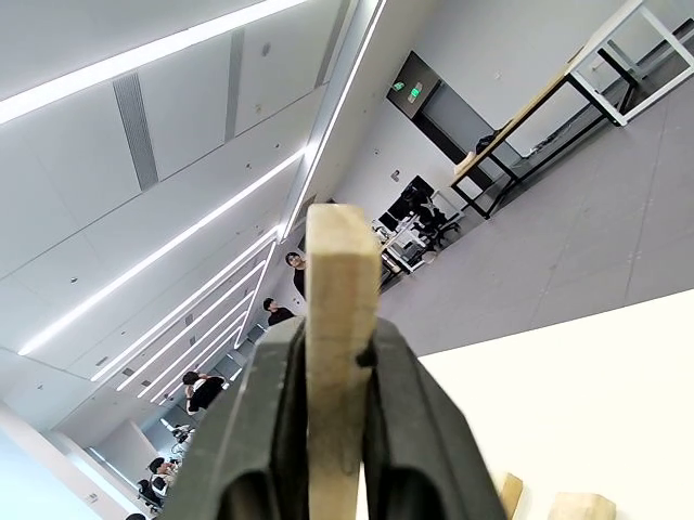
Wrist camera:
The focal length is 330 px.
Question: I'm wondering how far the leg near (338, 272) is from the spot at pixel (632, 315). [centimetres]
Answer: approximately 44 cm

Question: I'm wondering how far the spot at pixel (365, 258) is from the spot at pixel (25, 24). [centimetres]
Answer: approximately 231 cm

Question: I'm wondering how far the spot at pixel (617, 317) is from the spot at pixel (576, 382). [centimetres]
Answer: approximately 9 cm

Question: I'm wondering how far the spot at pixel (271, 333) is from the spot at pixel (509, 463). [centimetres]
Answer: approximately 39 cm

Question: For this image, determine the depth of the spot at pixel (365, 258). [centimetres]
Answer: approximately 6 cm

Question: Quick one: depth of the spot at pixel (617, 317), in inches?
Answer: approximately 15 in

